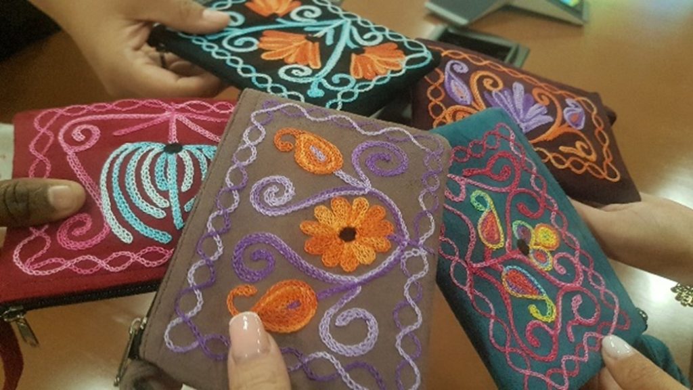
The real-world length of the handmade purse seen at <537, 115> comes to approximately 0.130 m.
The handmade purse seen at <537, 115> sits 0.385 m from the camera.
